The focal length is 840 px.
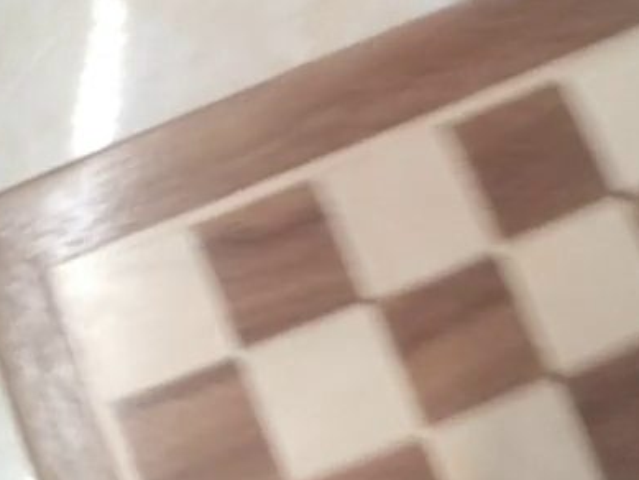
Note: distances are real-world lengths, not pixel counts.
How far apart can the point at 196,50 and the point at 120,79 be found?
2.2 centimetres

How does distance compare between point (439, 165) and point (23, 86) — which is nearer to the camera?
point (439, 165)

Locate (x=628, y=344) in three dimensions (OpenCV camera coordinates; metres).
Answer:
(0.067, 0.023, 0.177)

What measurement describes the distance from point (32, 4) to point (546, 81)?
140 millimetres

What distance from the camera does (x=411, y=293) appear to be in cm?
18.1

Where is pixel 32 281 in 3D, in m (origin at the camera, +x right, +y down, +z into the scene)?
(-0.066, 0.010, 0.185)

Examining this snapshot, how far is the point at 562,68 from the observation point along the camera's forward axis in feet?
0.614

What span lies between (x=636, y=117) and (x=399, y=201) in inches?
2.28

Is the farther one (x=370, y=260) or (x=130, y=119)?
(x=130, y=119)

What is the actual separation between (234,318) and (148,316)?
0.019 metres

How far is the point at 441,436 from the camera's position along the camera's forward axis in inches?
6.94

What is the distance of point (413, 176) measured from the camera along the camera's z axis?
185mm

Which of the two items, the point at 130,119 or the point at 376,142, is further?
the point at 130,119

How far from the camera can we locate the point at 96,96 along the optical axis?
0.709 ft

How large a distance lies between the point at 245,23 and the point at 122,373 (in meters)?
0.097

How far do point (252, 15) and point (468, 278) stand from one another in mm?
92

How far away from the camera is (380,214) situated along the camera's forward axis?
18.4 cm

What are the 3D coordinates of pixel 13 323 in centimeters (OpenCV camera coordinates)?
(-7.0, 1.9, 18.4)

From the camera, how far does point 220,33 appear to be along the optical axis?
217mm

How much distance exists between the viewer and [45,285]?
185mm

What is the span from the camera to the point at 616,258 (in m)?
0.180
